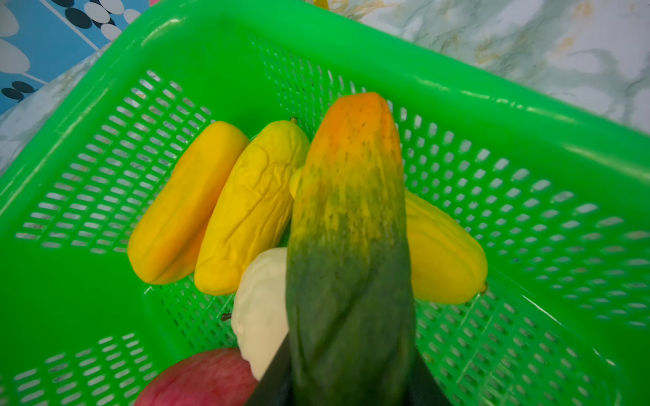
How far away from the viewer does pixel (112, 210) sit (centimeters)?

16.5 centimeters from the camera.

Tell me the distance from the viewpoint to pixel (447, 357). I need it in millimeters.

About 140 millimeters from the camera.

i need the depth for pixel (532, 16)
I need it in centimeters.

18.5 centimeters from the camera.

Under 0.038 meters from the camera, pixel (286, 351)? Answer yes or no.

no

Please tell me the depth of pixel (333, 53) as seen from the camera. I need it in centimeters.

Estimated at 10.4 centimeters.

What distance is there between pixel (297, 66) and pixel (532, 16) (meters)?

I'd say 0.201 meters.

